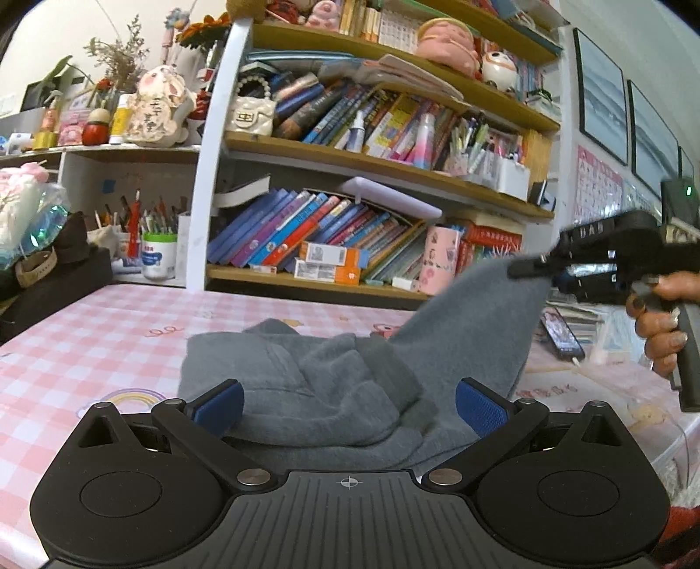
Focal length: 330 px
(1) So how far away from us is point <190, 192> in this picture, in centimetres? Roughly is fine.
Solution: About 81 centimetres
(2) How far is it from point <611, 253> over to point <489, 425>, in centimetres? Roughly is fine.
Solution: About 20 centimetres
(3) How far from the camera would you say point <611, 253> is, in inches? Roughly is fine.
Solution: About 8 inches
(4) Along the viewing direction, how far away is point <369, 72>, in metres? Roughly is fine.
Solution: About 0.61 metres
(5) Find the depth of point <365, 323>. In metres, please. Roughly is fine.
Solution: About 0.58 metres
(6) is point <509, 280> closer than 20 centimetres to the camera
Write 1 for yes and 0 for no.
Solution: 0
